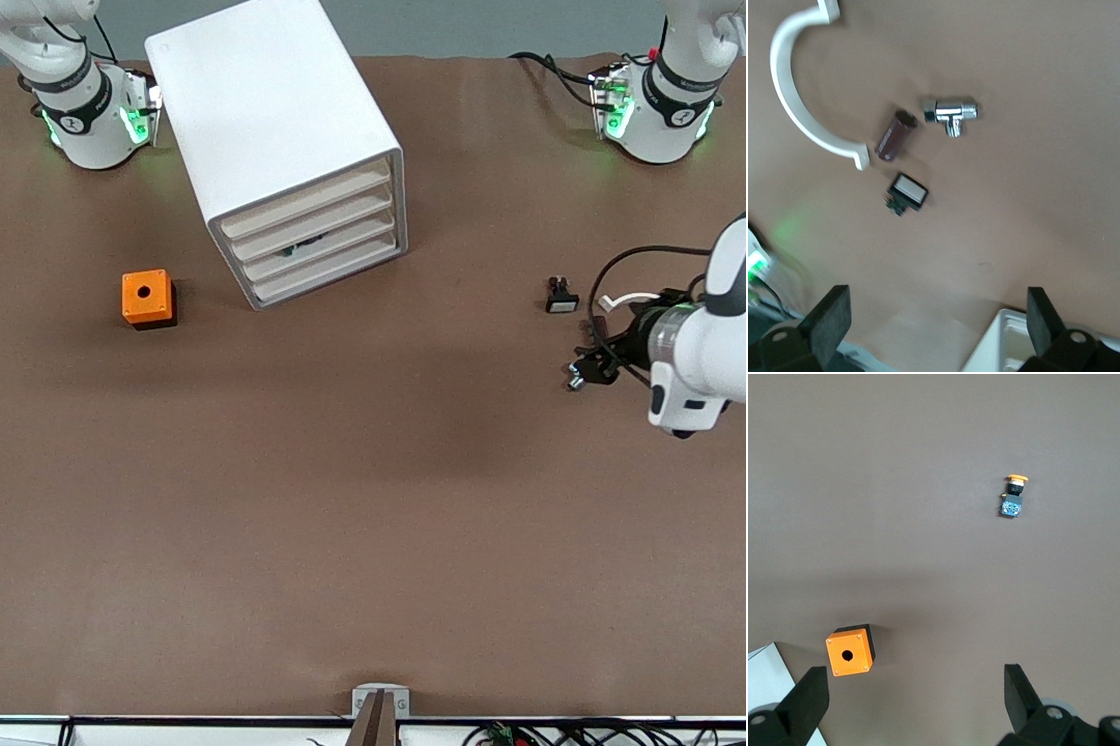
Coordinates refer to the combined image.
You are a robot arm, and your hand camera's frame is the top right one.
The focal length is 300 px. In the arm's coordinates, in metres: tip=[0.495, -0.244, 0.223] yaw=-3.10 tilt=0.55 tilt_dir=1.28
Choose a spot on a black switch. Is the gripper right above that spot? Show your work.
Black switch: pixel (908, 193)
Going straight down, the gripper lands at: (985, 131)
Offset right in the picture ≈ -0.097 m
Offset up in the picture ≈ -0.085 m
Picture right, in the arm's axes = (cos(yaw), sin(yaw)) = (cos(-3.10), sin(-3.10)) = (-0.999, -0.042)
Picture up, in the arm's axes = (-sin(yaw), cos(yaw)) = (0.042, -0.999)
Move = offset right * picture right + offset up * picture up = -0.097 * (-0.999, -0.042) + (-0.085) * (0.042, -0.999) = (0.093, 0.089) m
New position = tip + move = (0.495, -0.244) + (0.093, 0.089) = (0.588, -0.155) m
Length of the move = sqrt(0.093^2 + 0.089^2) = 0.129 m
Lined up (within 0.02 m)? 0.129 >= 0.02, so no
